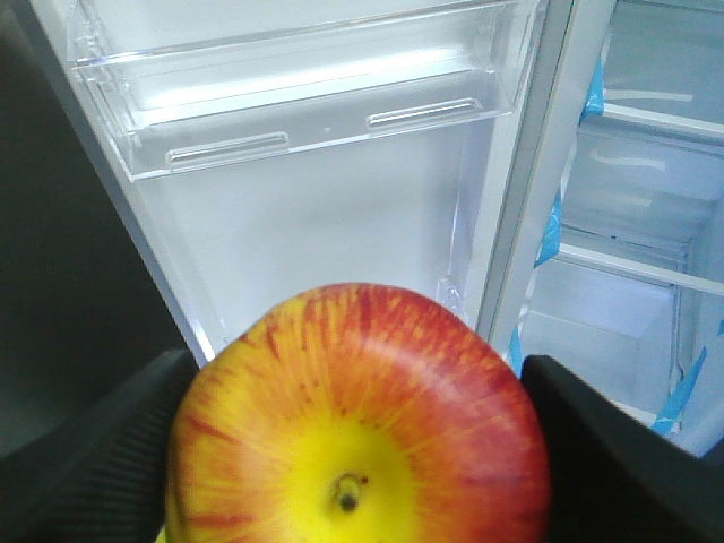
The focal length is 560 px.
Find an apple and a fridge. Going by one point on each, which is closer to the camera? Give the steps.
Apple: pixel (358, 419), depth ~ 9.1 cm
Fridge: pixel (503, 158), depth ~ 50.0 cm
Compare the depths: 9.1 < 50.0
Closer: apple
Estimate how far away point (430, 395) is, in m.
0.092
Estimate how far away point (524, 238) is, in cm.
69.5
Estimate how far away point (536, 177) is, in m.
0.587
